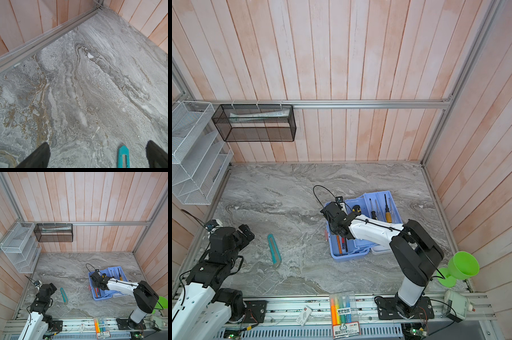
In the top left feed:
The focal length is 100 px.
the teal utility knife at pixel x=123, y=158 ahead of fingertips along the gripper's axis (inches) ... 2.7
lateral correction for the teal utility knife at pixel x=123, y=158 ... right
